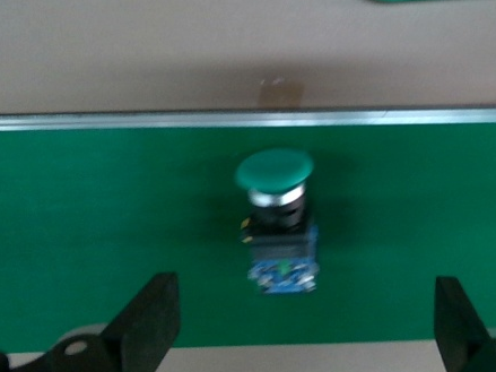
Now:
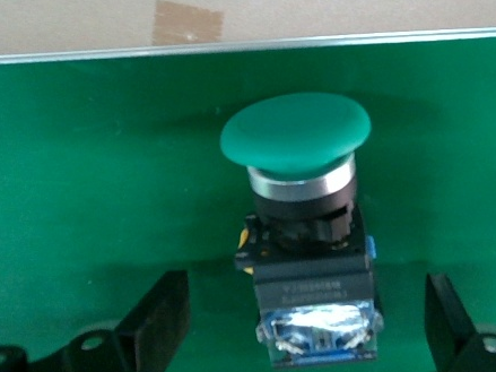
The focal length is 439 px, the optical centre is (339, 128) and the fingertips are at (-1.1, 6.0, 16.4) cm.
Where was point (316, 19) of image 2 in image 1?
[362, 93]
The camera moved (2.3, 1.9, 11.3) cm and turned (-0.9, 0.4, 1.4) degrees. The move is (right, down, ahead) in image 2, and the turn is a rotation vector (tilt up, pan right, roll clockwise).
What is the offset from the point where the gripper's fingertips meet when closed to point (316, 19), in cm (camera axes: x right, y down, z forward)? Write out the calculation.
Match in image 1: (362, 93)
Lens distortion: small
Without the rotation = (362, 93) rotated by (0.9, -0.4, -1.4) degrees = (358, 86)
Parallax in y = 86 − 19 = 67 px
Pixels from centre = 86 − 128 = -42 px
Depth = (focal length × move down − pixels from centre × move ahead) / parallax = (439 × 1.9 − (-42) × 11.3) / 67 = (834.1 − (-474.6)) / 67 = 1308.7 / 67 = 19.5 cm
Right of the camera = (x − centre x) × depth / focal length = (316 − 339) × 19.5 / 439 = -1.0 cm
Down from the camera = (y − centre y) × depth / focal length = (19 − 128) × 19.5 / 439 = -4.8 cm
From the fingertips = (right, down, depth) − fingertips = (-1.0, -4.8, 19.5) − (-1.1, 6.0, 16.4) = (0.1, -10.8, 3.1) cm
Between the fingers? no
